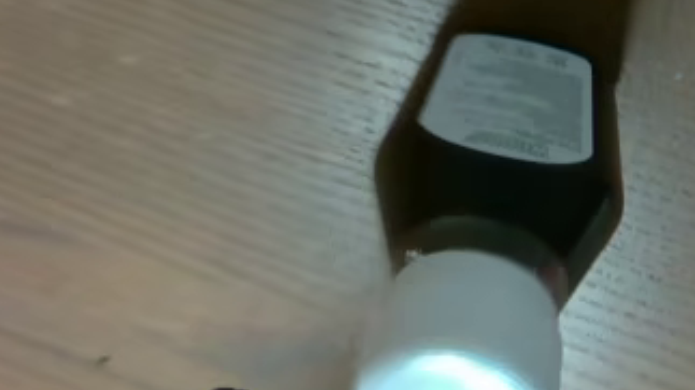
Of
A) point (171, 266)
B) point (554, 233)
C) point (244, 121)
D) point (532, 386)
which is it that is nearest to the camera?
point (532, 386)

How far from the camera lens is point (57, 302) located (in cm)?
29.2

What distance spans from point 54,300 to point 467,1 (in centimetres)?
20.3

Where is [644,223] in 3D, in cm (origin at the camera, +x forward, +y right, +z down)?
(19.7, 8.8, 0.8)

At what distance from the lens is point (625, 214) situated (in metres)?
0.198

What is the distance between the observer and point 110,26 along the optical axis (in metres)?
0.214

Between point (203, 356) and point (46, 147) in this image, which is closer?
point (46, 147)

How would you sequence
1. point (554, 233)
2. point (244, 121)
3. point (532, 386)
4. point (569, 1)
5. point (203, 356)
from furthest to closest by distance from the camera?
1. point (203, 356)
2. point (244, 121)
3. point (569, 1)
4. point (554, 233)
5. point (532, 386)

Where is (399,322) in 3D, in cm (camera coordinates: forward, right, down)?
(9.9, 0.8, 1.8)

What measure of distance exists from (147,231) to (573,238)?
17.6 cm

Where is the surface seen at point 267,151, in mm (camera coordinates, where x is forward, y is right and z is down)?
(223, -23, -13)

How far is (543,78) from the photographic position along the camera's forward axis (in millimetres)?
153

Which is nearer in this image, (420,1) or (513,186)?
(513,186)

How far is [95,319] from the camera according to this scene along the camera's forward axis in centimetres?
29.2

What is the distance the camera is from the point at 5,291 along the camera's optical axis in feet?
0.974

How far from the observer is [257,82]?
210mm

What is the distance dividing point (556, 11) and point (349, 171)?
8.0cm

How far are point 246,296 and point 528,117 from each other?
15.2cm

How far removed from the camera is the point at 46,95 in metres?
0.236

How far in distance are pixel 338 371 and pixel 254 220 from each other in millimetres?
71

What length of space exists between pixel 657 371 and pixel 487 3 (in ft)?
0.461

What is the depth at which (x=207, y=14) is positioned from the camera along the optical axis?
0.202 metres

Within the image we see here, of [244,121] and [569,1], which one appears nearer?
[569,1]
